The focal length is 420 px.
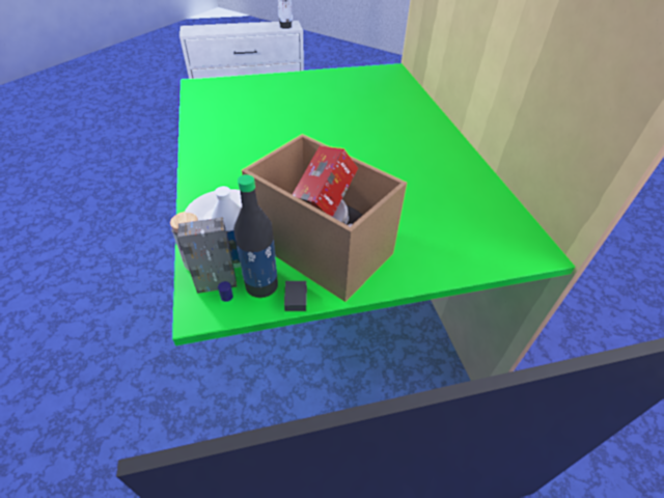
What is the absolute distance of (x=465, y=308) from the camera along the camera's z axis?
1635 mm

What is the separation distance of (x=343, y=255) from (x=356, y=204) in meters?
0.22

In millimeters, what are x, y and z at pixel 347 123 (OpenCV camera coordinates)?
(54, -448, 1489)

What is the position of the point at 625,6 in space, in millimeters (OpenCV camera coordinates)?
(568, -470, 806)

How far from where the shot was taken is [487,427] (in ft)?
2.37

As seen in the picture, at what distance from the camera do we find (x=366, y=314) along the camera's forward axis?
189.1 cm

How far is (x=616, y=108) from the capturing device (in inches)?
33.70

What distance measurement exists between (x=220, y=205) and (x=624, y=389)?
0.85 meters

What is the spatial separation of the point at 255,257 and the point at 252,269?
0.04m

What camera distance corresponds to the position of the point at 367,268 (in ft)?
3.11

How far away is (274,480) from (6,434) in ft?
4.57

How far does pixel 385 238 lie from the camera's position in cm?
94.7

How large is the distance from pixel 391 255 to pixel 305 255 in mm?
235

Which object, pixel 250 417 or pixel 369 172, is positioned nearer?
pixel 369 172

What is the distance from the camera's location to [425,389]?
1648mm

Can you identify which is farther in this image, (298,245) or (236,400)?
(236,400)

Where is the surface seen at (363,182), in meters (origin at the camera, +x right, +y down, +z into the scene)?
(0.073, -0.155, 0.961)

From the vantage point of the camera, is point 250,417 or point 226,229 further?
point 250,417

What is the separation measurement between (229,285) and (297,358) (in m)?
0.90

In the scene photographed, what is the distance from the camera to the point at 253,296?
3.080ft

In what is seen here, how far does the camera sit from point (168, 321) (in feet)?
6.04
